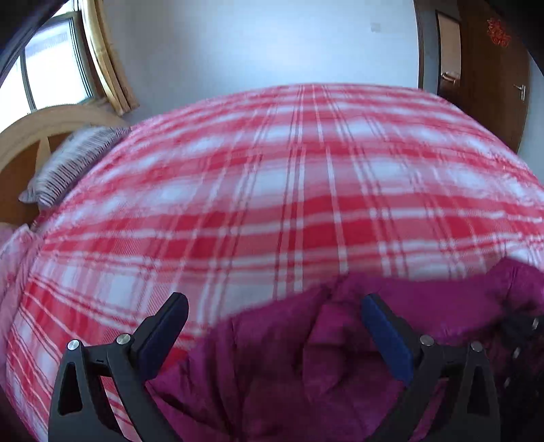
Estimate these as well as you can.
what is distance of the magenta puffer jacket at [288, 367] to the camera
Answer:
12.1 centimeters
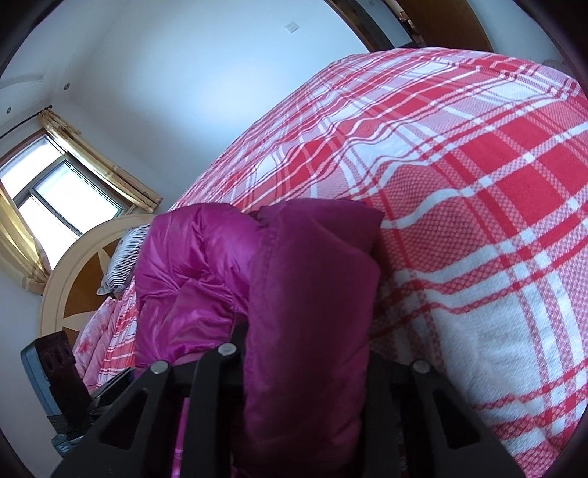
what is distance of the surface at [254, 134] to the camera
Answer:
76.1 centimeters
